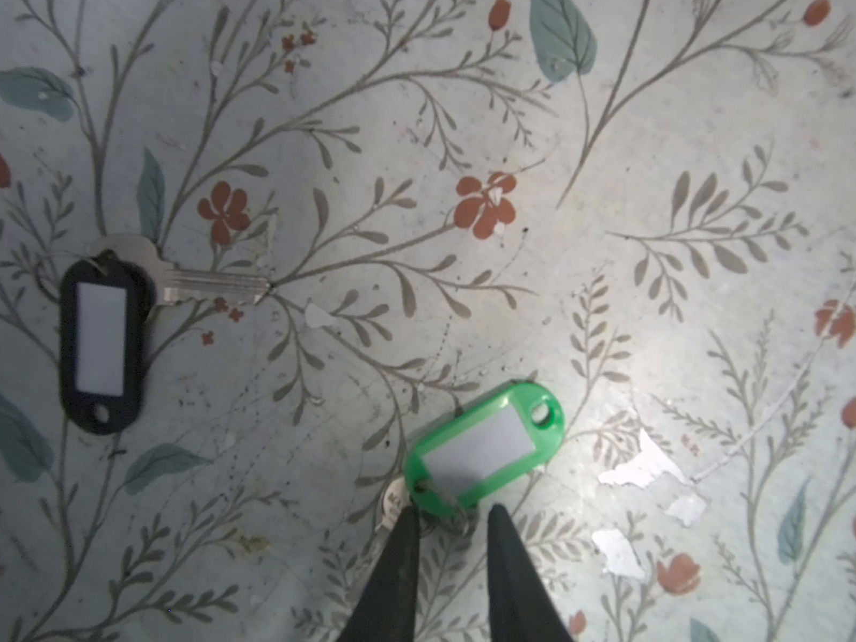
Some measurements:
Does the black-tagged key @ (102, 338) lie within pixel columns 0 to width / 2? Yes.
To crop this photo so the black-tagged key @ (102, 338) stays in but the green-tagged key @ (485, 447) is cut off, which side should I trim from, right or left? Right.
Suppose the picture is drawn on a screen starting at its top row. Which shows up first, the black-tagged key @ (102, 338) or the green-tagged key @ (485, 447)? The black-tagged key.
